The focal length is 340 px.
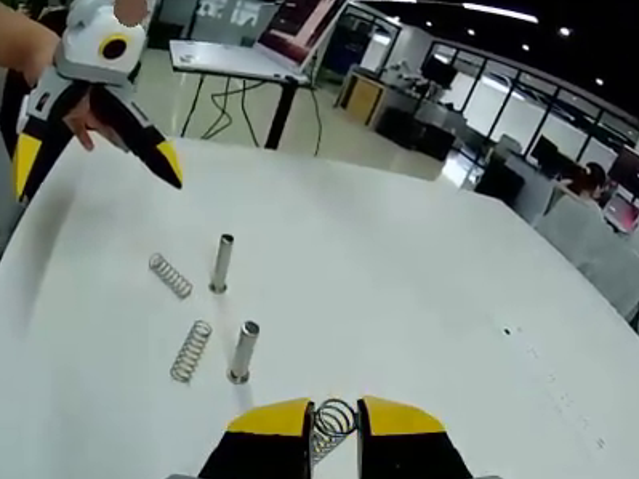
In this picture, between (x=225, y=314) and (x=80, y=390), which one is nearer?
(x=80, y=390)

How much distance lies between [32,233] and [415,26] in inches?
258.62

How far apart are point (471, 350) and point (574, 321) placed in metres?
0.369

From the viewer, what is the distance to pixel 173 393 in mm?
202

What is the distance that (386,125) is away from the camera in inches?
183.13

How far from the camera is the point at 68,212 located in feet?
1.018

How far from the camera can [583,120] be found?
367.4 cm

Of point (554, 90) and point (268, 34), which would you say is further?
point (554, 90)

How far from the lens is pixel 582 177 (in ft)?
5.720

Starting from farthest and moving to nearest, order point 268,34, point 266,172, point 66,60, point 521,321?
point 268,34 > point 266,172 > point 521,321 > point 66,60

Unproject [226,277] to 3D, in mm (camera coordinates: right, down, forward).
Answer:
(-91, 37, 322)

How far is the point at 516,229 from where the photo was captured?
86.9 cm

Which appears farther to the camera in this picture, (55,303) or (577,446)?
(577,446)

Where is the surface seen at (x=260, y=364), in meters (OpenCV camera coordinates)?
(-0.047, 0.098, 0.250)

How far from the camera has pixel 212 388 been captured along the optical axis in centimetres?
21.8

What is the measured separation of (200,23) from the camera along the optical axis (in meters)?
4.258

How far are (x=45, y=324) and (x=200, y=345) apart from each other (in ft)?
0.440

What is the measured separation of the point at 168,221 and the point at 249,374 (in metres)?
0.214

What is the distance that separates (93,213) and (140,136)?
0.392 feet

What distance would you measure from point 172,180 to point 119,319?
13.8cm

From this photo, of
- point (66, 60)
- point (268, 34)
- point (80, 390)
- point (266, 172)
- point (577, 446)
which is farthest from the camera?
point (268, 34)

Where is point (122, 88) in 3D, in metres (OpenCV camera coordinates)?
(-0.190, -0.148, 0.265)

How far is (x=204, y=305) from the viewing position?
0.282 meters
